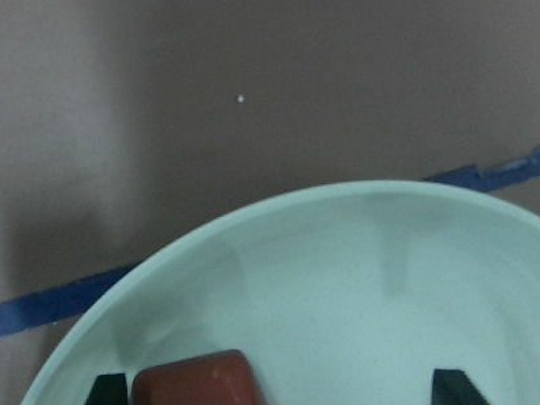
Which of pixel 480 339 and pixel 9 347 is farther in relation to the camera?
pixel 480 339

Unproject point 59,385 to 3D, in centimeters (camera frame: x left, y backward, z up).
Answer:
(5.4, -15.4, -4.7)

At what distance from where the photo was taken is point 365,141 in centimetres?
17.9

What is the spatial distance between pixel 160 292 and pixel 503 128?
0.368 ft

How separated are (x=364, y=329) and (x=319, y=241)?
1.30 inches

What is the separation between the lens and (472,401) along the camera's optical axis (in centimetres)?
13.6

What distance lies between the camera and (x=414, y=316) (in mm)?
189

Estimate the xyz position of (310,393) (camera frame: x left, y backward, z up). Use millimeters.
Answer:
(-12, -188, -58)

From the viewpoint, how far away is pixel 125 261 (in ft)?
0.566

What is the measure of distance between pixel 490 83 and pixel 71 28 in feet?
0.395

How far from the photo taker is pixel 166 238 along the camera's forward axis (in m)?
0.174

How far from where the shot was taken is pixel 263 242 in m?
0.170

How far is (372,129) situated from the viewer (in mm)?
179

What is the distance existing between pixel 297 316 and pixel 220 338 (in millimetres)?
24

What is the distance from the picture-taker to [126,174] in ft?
0.547

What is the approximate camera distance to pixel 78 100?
16.0 centimetres

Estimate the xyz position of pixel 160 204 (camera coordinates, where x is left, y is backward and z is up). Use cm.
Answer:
(3.1, -17.1, -0.1)

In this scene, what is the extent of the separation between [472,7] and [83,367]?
0.147 meters

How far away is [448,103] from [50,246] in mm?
122

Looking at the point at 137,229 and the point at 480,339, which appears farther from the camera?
the point at 480,339
